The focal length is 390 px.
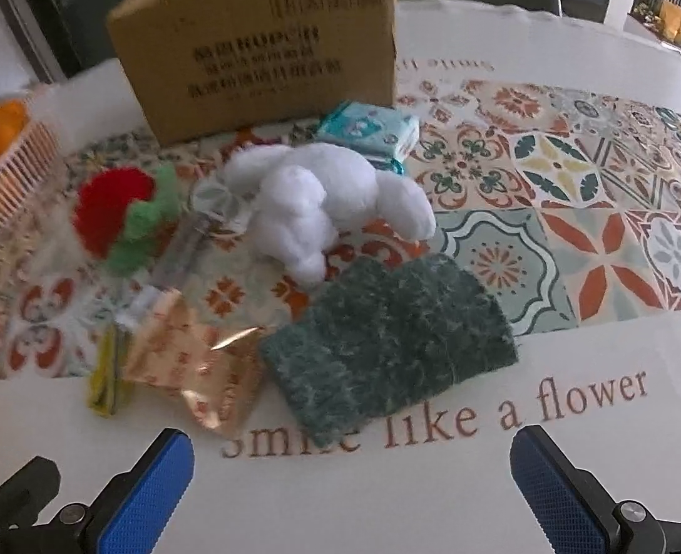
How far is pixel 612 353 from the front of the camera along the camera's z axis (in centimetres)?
20.5

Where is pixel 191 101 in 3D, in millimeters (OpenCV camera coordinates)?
(-134, -161, 306)

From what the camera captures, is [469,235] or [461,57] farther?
[461,57]

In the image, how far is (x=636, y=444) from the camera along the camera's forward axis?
0.173m

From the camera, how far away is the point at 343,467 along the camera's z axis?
19.0cm

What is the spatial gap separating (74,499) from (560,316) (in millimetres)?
352

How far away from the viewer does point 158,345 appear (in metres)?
0.203

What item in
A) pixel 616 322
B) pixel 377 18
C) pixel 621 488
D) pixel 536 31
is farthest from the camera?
pixel 536 31

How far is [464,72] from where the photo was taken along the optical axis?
0.381 metres

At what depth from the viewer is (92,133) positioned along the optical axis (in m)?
0.405

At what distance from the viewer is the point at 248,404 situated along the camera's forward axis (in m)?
0.210

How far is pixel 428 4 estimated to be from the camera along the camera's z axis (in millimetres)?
513

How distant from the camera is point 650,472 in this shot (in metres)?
0.161

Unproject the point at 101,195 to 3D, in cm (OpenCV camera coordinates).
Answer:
(-17.6, -6.4, 24.1)

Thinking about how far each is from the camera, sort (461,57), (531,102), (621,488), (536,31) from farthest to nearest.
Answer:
(536,31)
(461,57)
(531,102)
(621,488)

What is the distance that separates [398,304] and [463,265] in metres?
0.070

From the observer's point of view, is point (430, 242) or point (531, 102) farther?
point (531, 102)

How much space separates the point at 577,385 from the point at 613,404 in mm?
31

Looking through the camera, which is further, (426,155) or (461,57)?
(461,57)

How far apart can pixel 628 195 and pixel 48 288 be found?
0.532 m

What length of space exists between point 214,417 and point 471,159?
0.273 m

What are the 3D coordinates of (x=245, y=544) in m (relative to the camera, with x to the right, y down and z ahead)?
(-0.054, 0.145, 0.170)

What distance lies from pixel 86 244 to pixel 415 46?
16.73 inches
